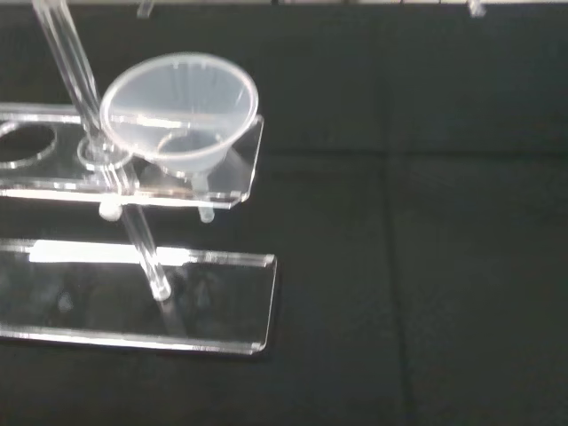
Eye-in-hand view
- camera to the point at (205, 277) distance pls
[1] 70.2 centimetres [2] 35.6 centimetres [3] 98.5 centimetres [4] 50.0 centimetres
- 4
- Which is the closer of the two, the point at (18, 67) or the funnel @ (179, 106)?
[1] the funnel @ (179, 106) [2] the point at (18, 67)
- 1
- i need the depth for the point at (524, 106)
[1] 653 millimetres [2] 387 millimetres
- 1
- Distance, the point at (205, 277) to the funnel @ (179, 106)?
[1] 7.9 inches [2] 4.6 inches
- 1
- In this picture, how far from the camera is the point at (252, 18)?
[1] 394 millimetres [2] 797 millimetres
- 2
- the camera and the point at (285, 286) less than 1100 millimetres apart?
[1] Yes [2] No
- 1
